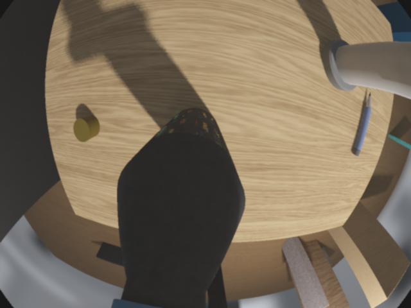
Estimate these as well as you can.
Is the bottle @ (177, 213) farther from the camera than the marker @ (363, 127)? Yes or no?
no
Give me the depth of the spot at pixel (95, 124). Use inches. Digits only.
7.3
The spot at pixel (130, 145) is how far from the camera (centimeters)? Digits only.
21.2
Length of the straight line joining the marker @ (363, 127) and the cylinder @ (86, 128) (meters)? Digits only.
0.488
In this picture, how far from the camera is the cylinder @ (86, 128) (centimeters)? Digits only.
17.0
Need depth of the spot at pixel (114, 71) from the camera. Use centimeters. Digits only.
16.7
